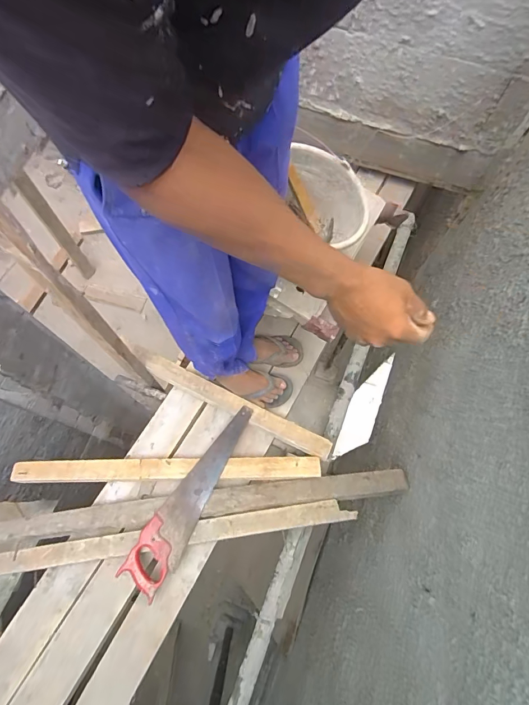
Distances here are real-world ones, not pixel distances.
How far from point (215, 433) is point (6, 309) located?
75.6 centimetres

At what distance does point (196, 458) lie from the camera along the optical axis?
1047 mm

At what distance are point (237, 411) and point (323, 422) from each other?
1742 millimetres

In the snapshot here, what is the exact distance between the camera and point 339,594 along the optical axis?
3.932 ft

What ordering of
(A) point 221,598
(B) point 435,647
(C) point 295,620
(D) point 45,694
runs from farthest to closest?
(A) point 221,598 → (C) point 295,620 → (D) point 45,694 → (B) point 435,647

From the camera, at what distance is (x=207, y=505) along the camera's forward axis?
0.98 m

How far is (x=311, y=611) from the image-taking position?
57.16 inches

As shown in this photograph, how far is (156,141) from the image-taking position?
265mm

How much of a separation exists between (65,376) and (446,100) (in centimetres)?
164.1

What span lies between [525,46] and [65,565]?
1723 millimetres

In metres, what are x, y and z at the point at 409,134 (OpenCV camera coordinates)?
(0.466, -0.696, 1.233)

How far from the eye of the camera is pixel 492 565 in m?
0.56

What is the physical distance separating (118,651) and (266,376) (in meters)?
0.76

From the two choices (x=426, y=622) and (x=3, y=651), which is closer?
(x=426, y=622)

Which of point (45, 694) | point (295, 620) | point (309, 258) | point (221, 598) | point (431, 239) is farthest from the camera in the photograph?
point (221, 598)

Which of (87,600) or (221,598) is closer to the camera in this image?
(87,600)

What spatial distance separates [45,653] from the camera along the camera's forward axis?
900mm

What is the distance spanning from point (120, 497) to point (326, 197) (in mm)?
948

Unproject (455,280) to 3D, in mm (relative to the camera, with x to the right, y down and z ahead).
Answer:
(630, -235, 1252)

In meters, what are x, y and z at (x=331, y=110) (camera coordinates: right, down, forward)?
(0.216, -0.782, 1.248)

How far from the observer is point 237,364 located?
1055mm

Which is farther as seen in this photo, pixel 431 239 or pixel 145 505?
pixel 431 239

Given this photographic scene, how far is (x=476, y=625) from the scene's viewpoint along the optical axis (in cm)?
54.8
